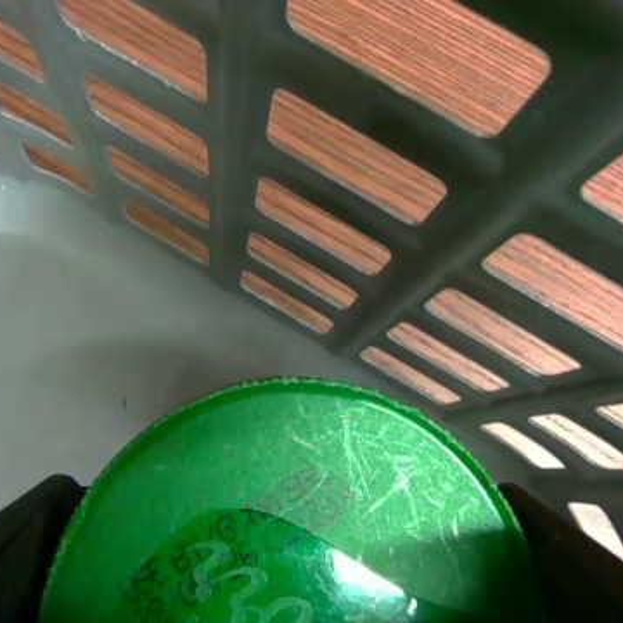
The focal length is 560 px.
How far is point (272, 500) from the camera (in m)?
0.07
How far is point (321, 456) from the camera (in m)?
0.07
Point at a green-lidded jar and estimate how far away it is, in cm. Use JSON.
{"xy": [291, 507], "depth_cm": 6.8}
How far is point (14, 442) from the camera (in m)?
0.15
